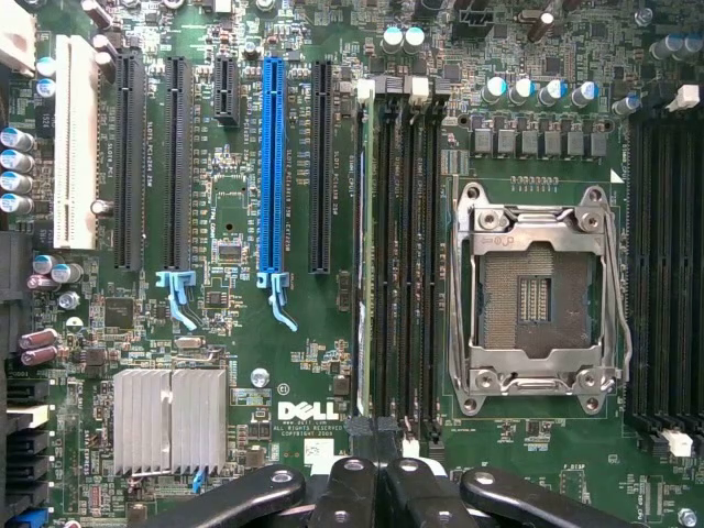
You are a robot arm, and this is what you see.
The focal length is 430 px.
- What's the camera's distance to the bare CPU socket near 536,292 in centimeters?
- 19 centimeters
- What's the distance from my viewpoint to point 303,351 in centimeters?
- 19 centimeters
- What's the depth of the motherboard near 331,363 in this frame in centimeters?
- 19 centimeters
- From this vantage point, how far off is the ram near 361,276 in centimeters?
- 18 centimeters
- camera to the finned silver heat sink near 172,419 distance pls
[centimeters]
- 18 centimeters
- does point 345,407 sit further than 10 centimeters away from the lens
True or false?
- True
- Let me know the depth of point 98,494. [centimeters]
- 19 centimeters
